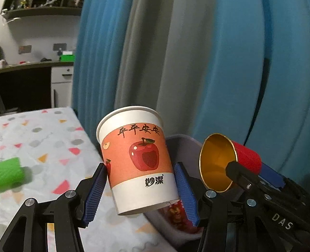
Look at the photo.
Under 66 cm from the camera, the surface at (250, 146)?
yes

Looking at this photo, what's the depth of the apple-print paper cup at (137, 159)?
about 10.0 cm

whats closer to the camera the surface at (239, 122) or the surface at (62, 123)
the surface at (239, 122)

